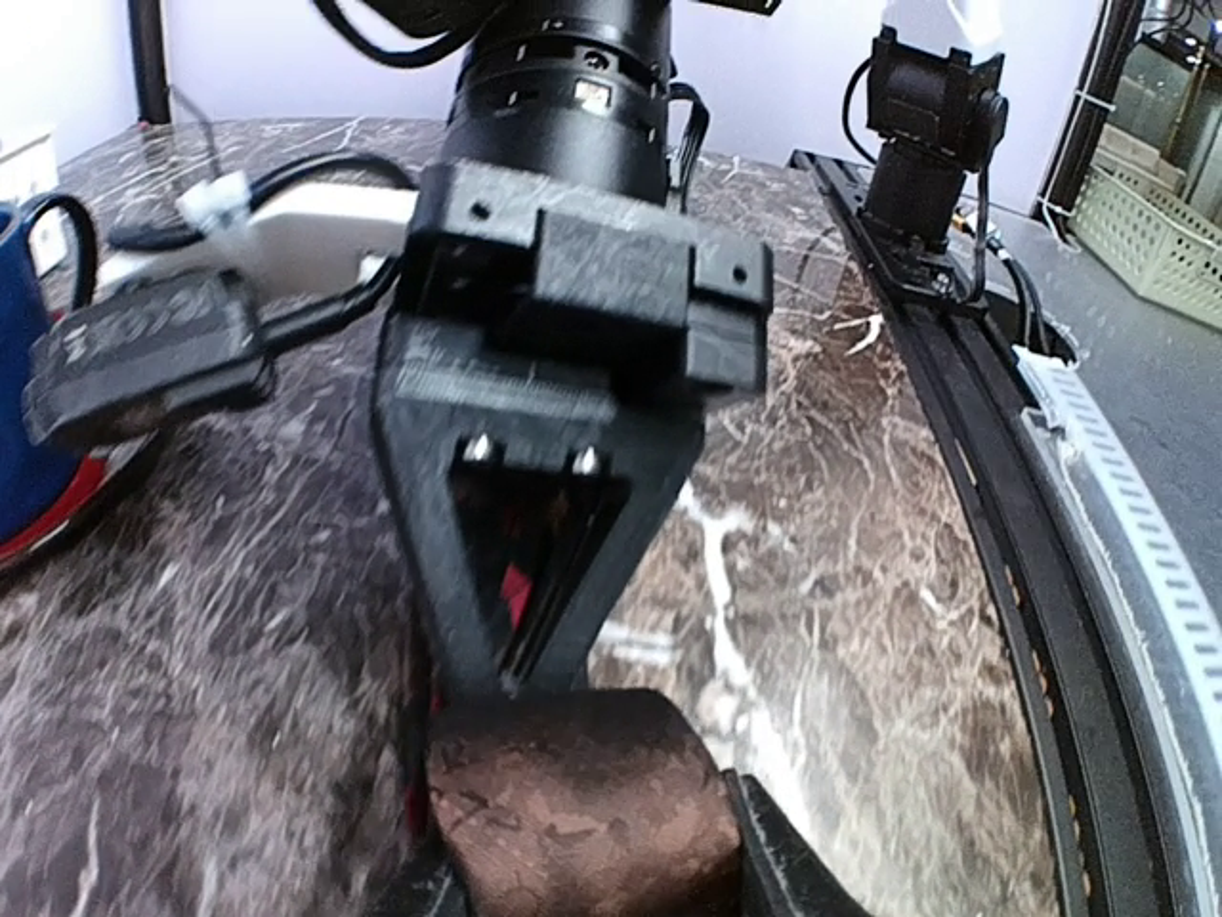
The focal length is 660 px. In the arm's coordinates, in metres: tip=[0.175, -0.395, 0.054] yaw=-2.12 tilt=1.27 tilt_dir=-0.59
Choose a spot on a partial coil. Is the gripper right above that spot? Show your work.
Partial coil: pixel (583, 803)
Spot straight below the gripper: (610, 808)
Error right in the picture ≈ -0.005 m
Error up in the picture ≈ -0.005 m
Picture right, in the arm's axes = (cos(yaw), sin(yaw)) = (cos(-2.12), sin(-2.12)) = (-0.522, -0.853)
Picture up, in the arm's axes = (-sin(yaw), cos(yaw)) = (0.853, -0.522)
Move = error right * picture right + error up * picture up = -0.005 * (-0.522, -0.853) + (-0.005) * (0.853, -0.522) = (-0.002, 0.007) m
Goal = tip + move = (0.175, -0.395) + (-0.002, 0.007) = (0.173, -0.388) m
Length of the move = sqrt((-0.002)^2 + 0.007^2) = 0.007 m
Lined up (within 0.02 m)? 0.007 < 0.02, so yes
